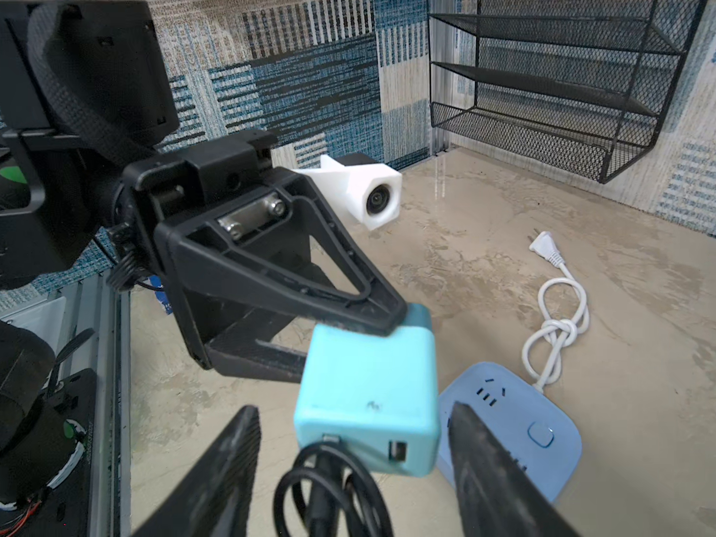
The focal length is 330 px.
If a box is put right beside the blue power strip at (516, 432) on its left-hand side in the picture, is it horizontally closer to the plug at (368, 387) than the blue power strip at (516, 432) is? yes
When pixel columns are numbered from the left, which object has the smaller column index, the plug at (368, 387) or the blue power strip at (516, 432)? the plug
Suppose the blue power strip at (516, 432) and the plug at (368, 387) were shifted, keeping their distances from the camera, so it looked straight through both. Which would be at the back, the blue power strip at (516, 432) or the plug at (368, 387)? the blue power strip
